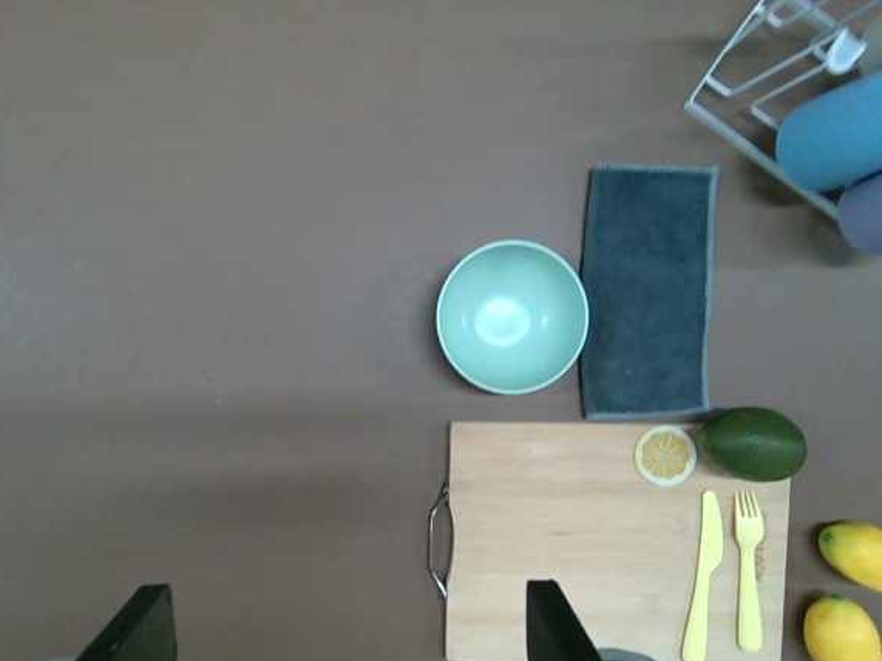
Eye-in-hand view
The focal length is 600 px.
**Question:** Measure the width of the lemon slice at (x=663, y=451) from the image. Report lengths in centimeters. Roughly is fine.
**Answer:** About 6 cm

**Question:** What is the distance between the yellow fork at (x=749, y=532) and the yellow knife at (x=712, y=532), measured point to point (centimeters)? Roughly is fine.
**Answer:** About 3 cm

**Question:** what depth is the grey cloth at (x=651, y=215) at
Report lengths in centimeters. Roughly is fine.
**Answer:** About 56 cm

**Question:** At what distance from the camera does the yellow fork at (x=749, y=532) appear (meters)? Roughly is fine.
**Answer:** About 0.57 m

